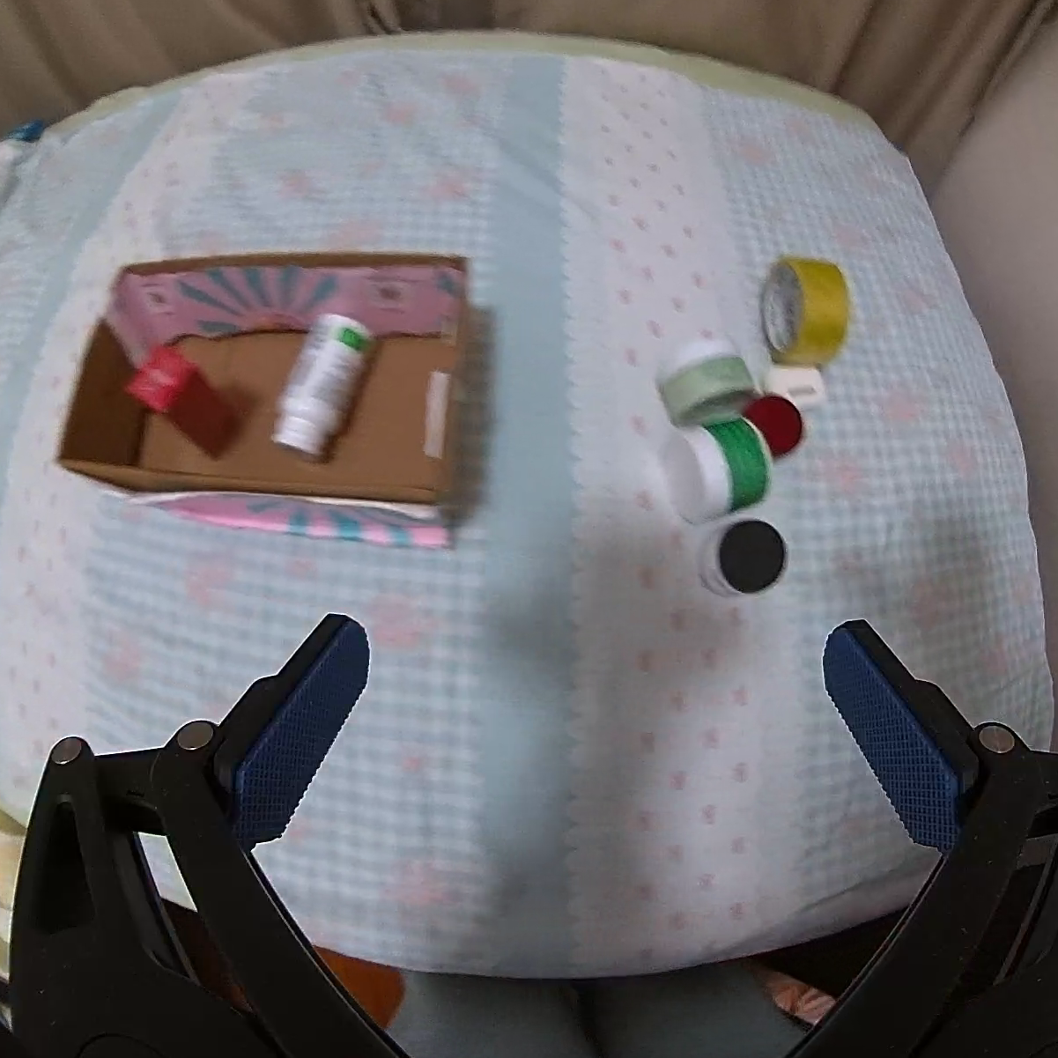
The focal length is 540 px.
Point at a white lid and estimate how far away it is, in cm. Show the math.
Location: (693, 463)
Endpoints: (685, 429), (708, 519)
Apparent size = sqrt((708 - 685)**2 + (519 - 429)**2) = 93 px
Real size ~ 6.9 cm
Depth = focal length * real size / apparent size = 540 * 6.9 / 93 = 40.1 cm
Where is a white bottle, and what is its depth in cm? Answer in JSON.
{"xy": [321, 383], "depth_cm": 36.7}
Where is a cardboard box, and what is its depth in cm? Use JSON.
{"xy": [395, 451], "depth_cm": 40.0}
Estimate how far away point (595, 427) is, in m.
0.439
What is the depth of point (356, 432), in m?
0.398
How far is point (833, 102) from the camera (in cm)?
68.2
